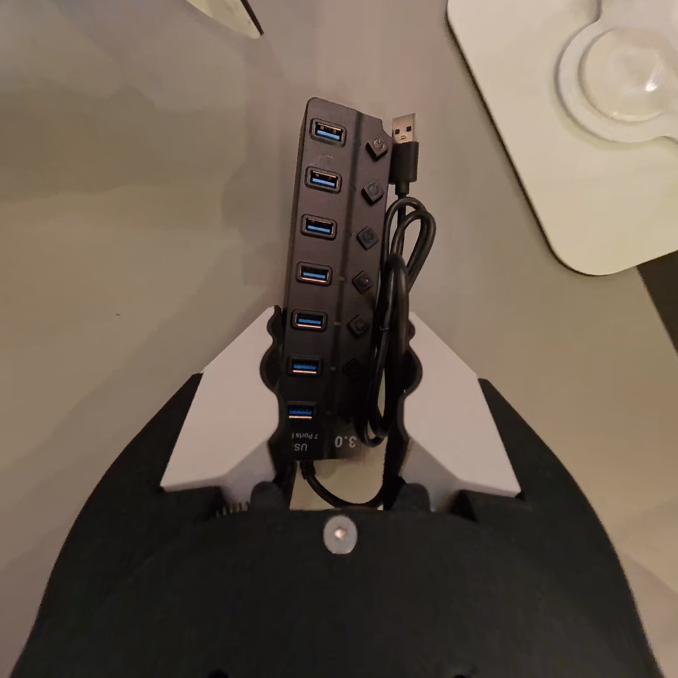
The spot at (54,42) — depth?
roughly 20.7 cm
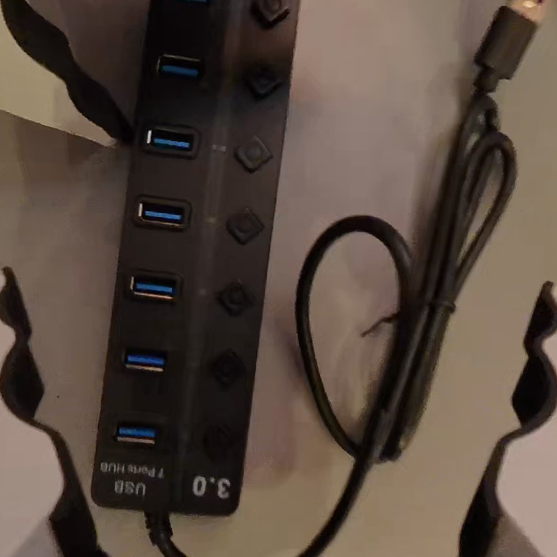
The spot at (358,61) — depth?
roughly 18.6 cm
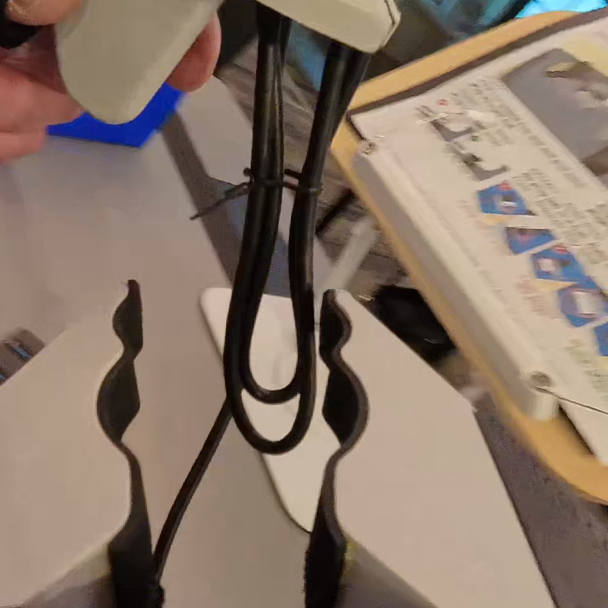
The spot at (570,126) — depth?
roughly 41.4 cm
